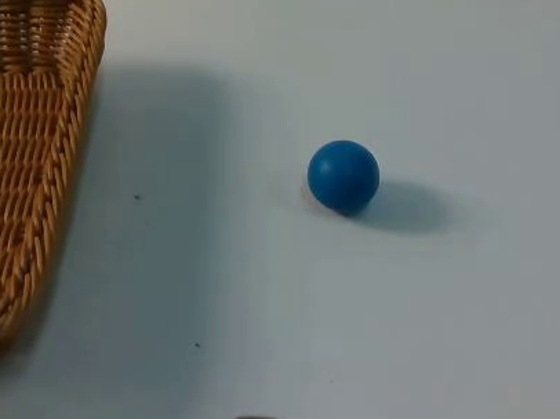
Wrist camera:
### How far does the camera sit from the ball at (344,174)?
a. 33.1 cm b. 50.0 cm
b.

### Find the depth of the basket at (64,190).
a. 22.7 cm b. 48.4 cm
b.

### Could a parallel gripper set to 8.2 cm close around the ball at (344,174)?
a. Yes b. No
a.

